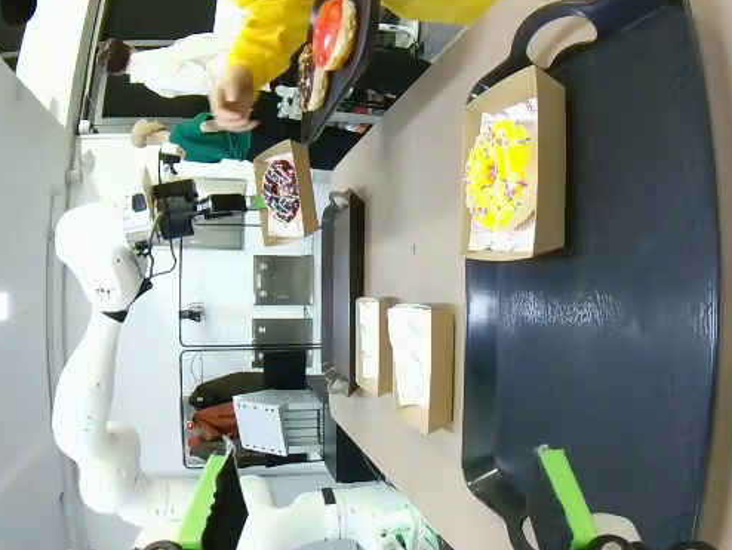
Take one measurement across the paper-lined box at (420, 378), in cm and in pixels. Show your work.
Real span ≈ 14.7 cm
Opposite edges: (420, 306), (420, 430)
Span in pixels = 430 − 306 = 124 px
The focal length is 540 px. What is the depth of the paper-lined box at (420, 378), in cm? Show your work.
Distance = focal length × real span / span in pixels = 540 × 14.7 / 124 = 64.0 cm
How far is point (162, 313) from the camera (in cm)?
424.1
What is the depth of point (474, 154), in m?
0.45
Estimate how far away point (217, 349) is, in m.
4.38
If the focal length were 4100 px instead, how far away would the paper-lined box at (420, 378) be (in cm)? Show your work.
Distance = focal length × real span / span in pixels = 4100 × 14.7 / 124 = 486.0 cm
